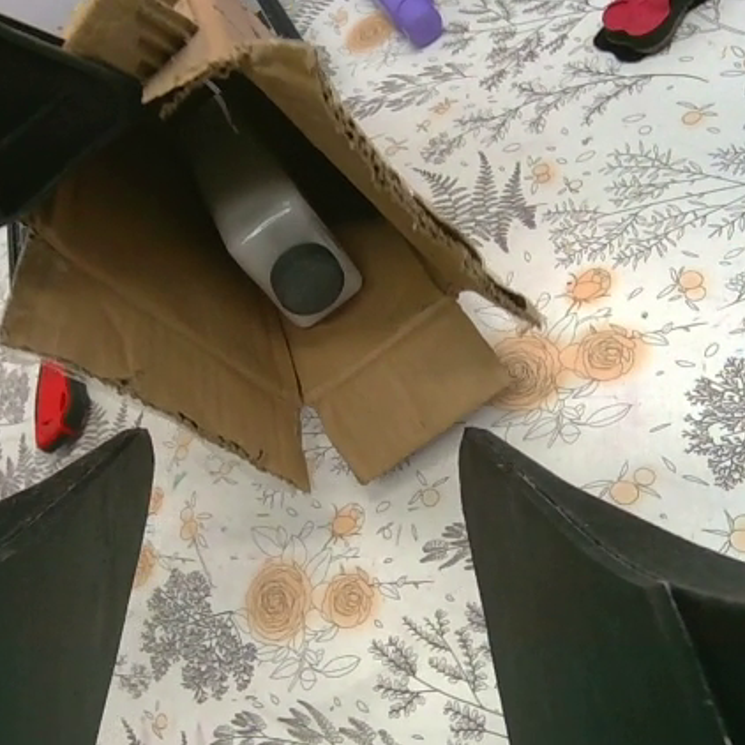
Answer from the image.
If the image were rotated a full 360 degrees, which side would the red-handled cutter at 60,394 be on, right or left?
left
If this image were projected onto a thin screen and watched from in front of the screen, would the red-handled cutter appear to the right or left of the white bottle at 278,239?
left
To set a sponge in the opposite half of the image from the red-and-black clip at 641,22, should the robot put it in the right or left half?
left
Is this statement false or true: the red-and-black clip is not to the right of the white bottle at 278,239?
false
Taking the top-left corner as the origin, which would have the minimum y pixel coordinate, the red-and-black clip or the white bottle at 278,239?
the red-and-black clip
